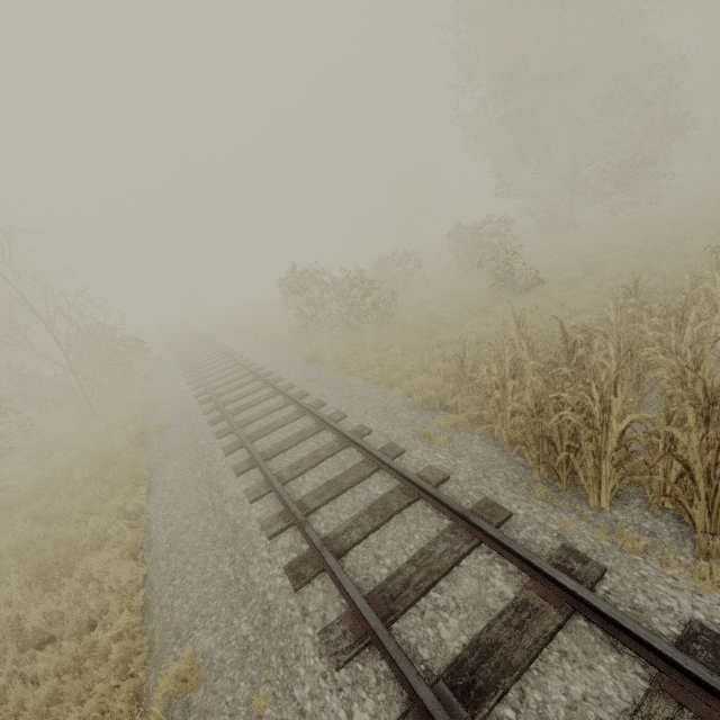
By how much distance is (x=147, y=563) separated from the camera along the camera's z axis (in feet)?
19.0

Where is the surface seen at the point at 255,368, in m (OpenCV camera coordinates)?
(-3.82, 0.31, 13.20)

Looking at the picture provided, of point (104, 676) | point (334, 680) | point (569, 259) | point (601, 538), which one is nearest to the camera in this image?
point (334, 680)

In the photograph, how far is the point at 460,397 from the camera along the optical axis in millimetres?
7711

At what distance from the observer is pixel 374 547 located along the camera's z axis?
445 centimetres

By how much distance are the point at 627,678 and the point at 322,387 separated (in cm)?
825

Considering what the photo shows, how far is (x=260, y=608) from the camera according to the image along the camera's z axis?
4.17 meters

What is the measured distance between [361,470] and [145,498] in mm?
5088

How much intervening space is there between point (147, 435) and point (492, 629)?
425 inches

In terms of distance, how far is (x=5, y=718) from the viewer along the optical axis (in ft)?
13.4

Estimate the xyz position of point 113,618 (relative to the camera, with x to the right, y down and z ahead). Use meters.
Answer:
(-3.39, 3.54, 4.94)

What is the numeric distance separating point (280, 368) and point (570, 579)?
35.4 feet

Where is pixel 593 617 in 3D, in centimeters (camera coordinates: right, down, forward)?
(198, 218, 306)

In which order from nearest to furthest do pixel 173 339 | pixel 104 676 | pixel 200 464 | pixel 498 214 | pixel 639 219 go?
pixel 104 676
pixel 200 464
pixel 639 219
pixel 173 339
pixel 498 214

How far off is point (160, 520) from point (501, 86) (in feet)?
79.5

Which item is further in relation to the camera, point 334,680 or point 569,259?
point 569,259

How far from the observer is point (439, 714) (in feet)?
8.59

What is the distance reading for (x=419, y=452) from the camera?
235 inches

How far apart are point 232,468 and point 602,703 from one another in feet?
20.1

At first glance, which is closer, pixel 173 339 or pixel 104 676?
pixel 104 676

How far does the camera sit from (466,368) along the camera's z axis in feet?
25.8

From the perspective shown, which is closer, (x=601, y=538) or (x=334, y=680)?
(x=334, y=680)

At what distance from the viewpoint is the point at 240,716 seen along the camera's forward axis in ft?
10.8
